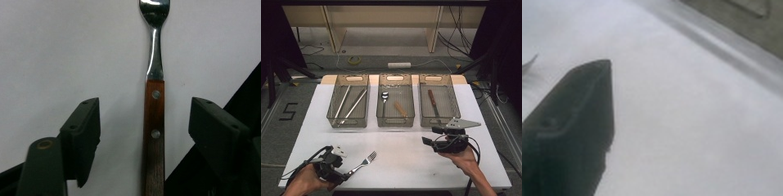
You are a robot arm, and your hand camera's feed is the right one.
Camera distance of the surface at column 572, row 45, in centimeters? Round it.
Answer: Looks like 31cm.
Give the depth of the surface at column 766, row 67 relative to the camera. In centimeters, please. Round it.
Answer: That's 24cm.
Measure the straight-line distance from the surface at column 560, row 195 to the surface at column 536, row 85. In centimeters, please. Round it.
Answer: Close to 23cm.
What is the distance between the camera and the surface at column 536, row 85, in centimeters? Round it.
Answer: Looks like 29cm.
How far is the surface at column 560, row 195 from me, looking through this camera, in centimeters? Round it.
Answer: About 7cm.
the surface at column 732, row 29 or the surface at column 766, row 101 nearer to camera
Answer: It's the surface at column 766, row 101.
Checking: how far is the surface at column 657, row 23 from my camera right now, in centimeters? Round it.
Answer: About 30cm.
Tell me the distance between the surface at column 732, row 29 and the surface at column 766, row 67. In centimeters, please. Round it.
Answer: My estimate is 4cm.
